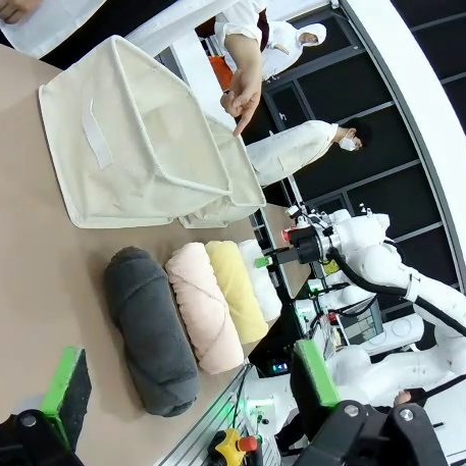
does moving the dark grey towel @ (161, 362) to the yellow towel @ (234, 280) mean bringing it closer to the camera or farther from the camera?
Answer: farther
width of the dark grey towel @ (161, 362) more than 5 in? (yes/no)
Answer: no
Keeping the dark grey towel @ (161, 362) where it is, which way must the yellow towel @ (234, 280) be moved to reach it, right or left?
Answer: left
